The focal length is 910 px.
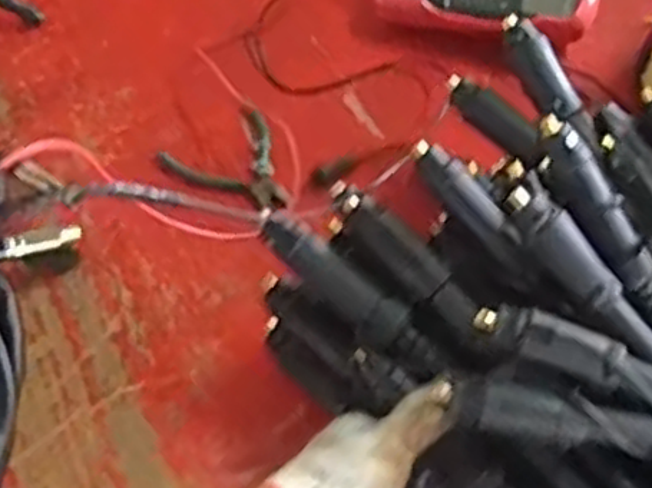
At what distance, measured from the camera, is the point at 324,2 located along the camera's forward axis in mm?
863

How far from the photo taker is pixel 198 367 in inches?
27.39

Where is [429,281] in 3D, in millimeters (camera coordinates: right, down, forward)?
(65, 23, 568)

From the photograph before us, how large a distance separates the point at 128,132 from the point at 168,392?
25.4cm

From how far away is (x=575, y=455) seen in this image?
1.723ft

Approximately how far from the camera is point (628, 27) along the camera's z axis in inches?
32.96

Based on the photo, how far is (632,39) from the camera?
0.827m

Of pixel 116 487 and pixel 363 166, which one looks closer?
pixel 116 487

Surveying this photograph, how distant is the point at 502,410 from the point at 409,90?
385 mm

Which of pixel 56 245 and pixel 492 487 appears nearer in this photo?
pixel 492 487

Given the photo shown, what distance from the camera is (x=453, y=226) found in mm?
678

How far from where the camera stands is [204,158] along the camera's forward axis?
31.51 inches

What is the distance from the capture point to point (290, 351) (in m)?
0.636

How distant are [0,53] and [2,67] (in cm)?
1.5

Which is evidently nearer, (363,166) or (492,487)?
(492,487)

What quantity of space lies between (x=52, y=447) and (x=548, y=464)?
0.355 meters

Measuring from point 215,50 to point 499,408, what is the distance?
468 millimetres

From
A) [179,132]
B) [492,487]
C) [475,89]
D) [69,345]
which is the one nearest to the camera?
[492,487]

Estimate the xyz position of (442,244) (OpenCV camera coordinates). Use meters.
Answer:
(0.085, 0.000, 0.660)

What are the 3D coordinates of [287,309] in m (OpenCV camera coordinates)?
(-0.025, 0.044, 0.609)

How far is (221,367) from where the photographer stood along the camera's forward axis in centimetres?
69.2

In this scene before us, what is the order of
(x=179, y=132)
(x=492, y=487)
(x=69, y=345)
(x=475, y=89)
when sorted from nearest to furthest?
(x=492, y=487) → (x=475, y=89) → (x=69, y=345) → (x=179, y=132)

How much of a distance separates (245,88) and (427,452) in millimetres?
401
